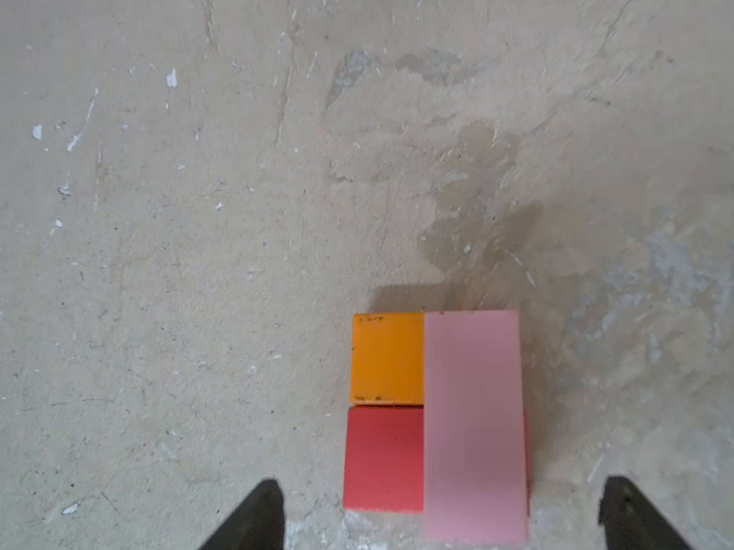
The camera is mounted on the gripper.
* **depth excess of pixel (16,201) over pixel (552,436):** 88 millimeters
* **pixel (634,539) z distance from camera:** 75 millimeters
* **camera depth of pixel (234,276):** 203 millimeters
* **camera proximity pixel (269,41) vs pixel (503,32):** pixel (503,32)
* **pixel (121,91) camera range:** 237 millimeters
